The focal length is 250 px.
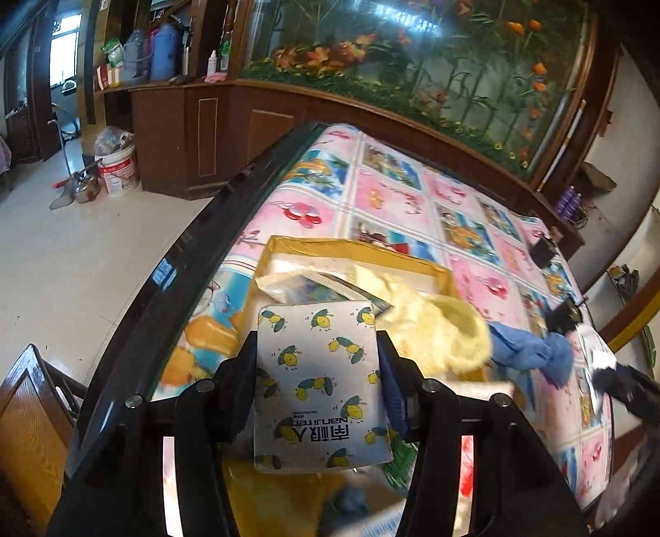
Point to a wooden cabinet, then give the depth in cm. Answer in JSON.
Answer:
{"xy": [185, 136], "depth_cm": 110.3}

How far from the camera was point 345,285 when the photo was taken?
0.198 meters

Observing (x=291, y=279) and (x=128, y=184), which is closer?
(x=291, y=279)

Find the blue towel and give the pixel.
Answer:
(532, 351)

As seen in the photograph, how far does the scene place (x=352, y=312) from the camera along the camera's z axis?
11.3 cm

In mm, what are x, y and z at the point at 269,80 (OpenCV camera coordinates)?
(-247, -968, 1017)

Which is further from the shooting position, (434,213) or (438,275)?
(434,213)

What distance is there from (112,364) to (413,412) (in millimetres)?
210

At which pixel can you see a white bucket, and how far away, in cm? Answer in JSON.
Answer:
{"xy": [120, 170], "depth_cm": 118.3}

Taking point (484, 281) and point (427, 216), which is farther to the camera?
point (427, 216)

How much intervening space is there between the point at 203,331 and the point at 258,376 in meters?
0.107

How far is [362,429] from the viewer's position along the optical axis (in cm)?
8.6

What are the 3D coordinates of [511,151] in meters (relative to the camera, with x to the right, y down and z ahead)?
(1.127, -0.693, 1.034)

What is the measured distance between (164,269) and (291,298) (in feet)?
0.459

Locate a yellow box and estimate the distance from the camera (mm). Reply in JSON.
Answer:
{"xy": [354, 251], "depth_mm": 230}

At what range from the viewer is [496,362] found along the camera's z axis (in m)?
0.228

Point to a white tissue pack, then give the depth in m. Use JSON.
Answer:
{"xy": [319, 384], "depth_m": 0.096}

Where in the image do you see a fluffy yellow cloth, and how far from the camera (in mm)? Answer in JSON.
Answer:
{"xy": [437, 329], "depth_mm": 167}

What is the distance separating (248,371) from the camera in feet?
0.303

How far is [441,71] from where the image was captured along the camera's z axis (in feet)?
2.840

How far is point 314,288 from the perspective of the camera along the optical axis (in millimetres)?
184

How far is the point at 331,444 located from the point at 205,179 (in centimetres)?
161.3

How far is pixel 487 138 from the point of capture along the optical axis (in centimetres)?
105.0
